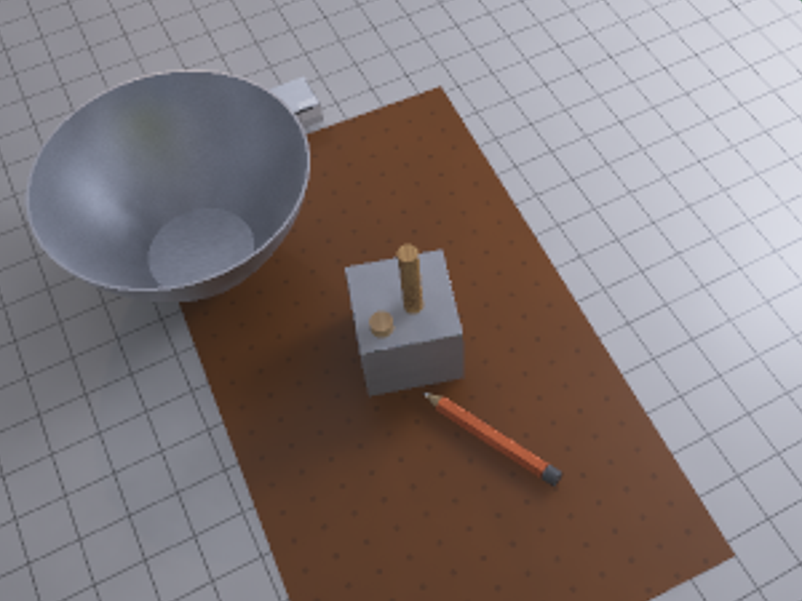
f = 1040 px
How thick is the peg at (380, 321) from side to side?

around 0.6 inches

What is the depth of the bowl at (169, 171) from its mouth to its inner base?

around 3.6 inches

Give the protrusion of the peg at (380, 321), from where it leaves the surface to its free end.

around 0.3 inches

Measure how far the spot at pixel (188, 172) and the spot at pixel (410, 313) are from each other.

around 8.8 inches

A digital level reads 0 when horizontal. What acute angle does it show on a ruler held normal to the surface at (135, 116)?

around 25 degrees

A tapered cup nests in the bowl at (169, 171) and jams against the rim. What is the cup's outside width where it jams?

around 7.1 inches

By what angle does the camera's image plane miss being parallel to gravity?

around 58 degrees

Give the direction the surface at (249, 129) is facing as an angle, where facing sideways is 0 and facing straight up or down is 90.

around 28 degrees

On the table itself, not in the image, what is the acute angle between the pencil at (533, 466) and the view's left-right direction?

around 37 degrees

